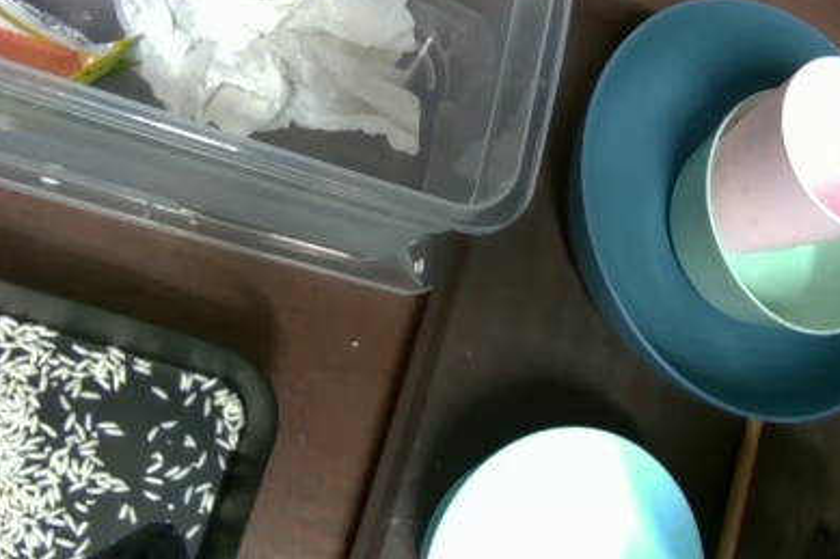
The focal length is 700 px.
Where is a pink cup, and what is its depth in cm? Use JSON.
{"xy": [819, 154], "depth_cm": 30.5}
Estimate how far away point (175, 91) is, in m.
0.253
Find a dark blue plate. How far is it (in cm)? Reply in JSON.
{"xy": [720, 48], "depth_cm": 35.4}
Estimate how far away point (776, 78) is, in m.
0.363
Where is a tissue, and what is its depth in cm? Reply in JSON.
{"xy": [262, 52], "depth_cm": 26.4}
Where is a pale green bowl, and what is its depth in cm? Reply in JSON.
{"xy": [810, 288], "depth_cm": 34.2}
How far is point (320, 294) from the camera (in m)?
0.293
